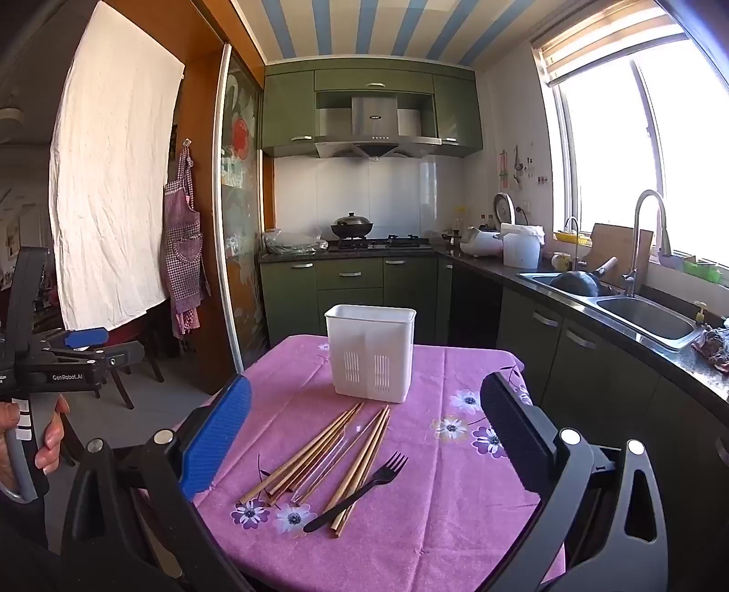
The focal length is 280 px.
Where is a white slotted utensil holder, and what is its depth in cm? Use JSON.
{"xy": [372, 353], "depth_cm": 45.0}
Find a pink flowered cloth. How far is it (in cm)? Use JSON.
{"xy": [438, 515], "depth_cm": 24.6}
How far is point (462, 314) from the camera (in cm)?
157.9
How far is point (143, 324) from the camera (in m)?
1.58
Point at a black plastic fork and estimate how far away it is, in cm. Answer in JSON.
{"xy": [359, 490], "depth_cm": 29.2}
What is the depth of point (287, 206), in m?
2.30
